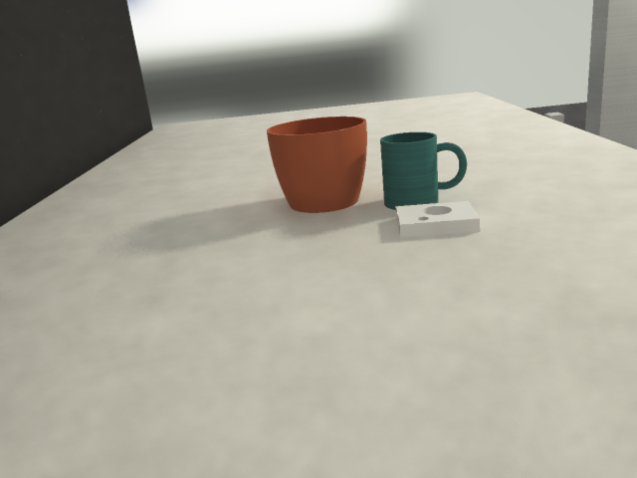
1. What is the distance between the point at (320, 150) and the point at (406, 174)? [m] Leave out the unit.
0.110
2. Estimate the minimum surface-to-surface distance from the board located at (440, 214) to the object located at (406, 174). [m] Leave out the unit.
0.026
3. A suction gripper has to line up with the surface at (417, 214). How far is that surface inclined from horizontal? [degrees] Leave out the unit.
3
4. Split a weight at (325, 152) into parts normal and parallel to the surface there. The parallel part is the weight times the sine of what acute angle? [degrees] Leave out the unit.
86
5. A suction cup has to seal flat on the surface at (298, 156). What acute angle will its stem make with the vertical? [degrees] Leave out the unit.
85
